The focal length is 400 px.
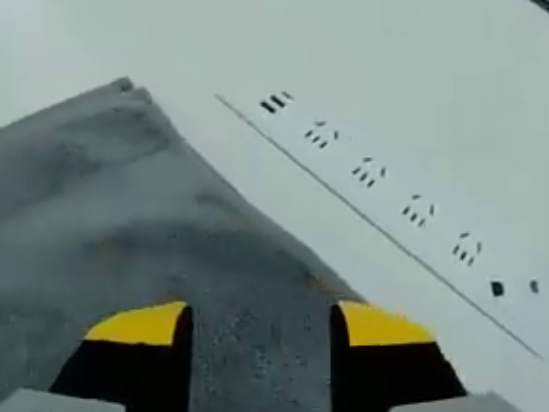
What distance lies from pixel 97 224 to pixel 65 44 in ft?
0.600

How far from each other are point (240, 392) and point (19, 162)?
0.188m

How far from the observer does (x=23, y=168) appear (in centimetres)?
21.5

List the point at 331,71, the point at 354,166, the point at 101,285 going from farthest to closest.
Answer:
the point at 331,71
the point at 354,166
the point at 101,285

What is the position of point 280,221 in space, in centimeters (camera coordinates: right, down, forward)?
(0.3, 0.9, 23.0)

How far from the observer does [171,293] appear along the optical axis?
0.195 m

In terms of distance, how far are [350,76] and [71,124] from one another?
0.729 ft

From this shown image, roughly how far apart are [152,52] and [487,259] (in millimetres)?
294

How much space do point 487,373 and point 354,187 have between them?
0.476 feet

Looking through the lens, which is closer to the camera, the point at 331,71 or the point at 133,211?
the point at 133,211

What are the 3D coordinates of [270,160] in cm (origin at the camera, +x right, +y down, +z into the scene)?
(-0.2, -2.9, 25.5)

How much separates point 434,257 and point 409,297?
0.034 m

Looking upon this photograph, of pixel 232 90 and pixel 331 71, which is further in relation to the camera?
pixel 331 71

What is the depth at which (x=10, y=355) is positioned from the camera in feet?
0.515

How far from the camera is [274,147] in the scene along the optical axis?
0.261 m

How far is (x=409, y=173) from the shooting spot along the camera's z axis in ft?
0.879

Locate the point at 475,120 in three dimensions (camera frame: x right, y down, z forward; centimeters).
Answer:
(17.7, -6.7, 31.5)

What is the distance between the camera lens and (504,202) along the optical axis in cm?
26.7

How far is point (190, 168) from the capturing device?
0.239m

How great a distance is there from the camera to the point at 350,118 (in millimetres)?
289

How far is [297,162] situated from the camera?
0.845 feet

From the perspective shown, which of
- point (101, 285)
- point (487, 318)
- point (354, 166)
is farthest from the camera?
point (354, 166)

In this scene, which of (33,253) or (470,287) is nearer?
(33,253)
